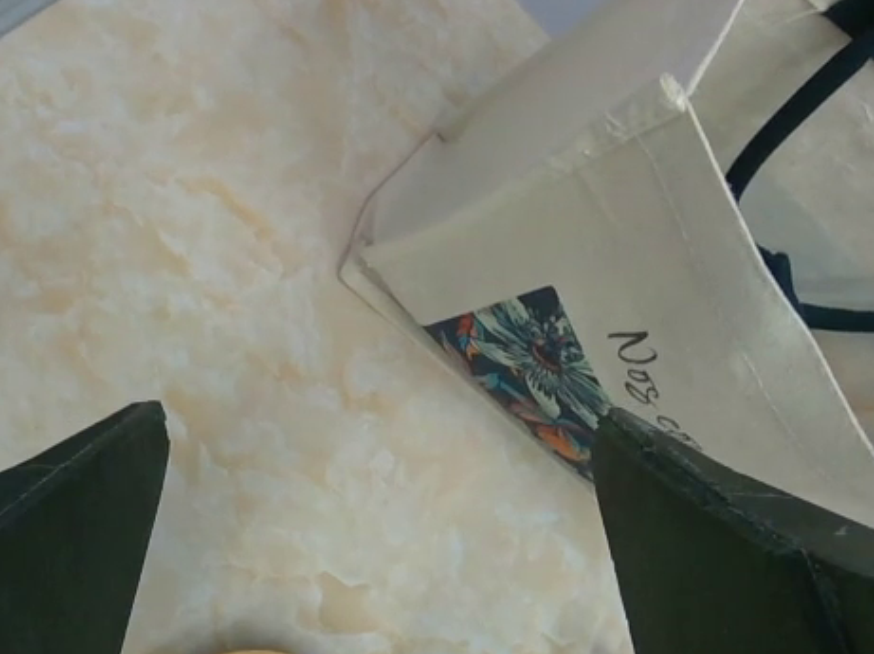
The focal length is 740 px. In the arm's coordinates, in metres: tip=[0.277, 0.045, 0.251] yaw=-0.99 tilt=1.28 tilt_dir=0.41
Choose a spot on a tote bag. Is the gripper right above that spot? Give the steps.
Tote bag: pixel (577, 243)
Where the gripper would land: (116, 529)
Offset right in the picture: about 0.126 m
Offset up in the picture: about 0.101 m
Picture right, in the arm's axes = (cos(yaw), sin(yaw)) = (cos(-0.99), sin(-0.99)) = (0.549, -0.836)
Picture up, in the arm's axes = (-sin(yaw), cos(yaw)) = (0.836, 0.549)
Move = offset right * picture right + offset up * picture up = 0.126 * (0.549, -0.836) + 0.101 * (0.836, 0.549) = (0.154, -0.050) m
Target = tip + move = (0.277, 0.045) + (0.154, -0.050) = (0.431, -0.005) m
Distance to move = sqrt(0.154^2 + (-0.050)^2) = 0.162 m
Lined up (within 0.02 m)? 0.162 >= 0.02, so no
